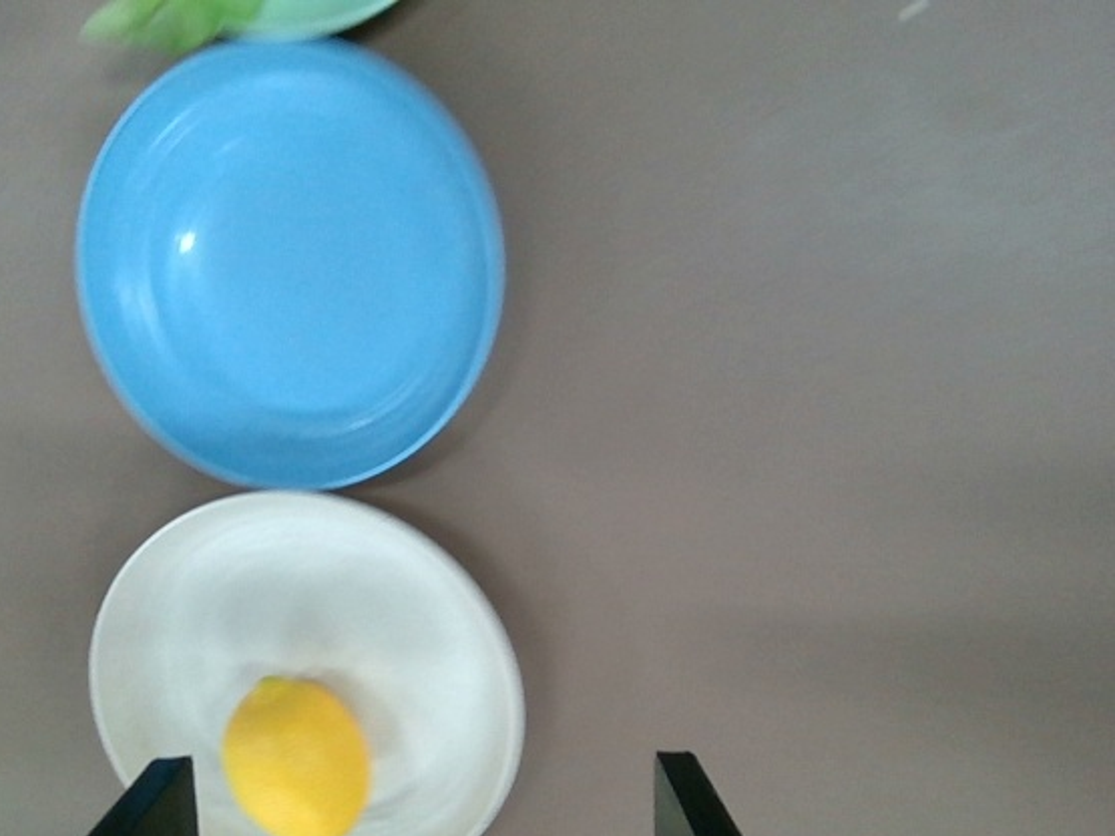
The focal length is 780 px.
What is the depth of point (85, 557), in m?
0.426
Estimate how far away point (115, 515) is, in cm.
41.7
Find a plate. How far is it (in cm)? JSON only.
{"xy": [432, 621], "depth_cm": 39.2}
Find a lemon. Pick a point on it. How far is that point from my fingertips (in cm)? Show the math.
Where the fingertips would meet: pixel (426, 768), depth: about 16.4 cm
Lemon: pixel (298, 756), depth: about 36.7 cm
Ahead = object depth - fingertip depth = 36.7 - 16.4 = 20.3 cm
Right of the fingertips: about -7.4 cm
Down from the fingertips: about 6.9 cm
Distance = sqrt(ahead^2 + right^2 + down^2) = sqrt(20.3^2 + (-7.4)^2 + 6.9^2) = 22.7 cm
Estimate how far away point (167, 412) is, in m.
0.376
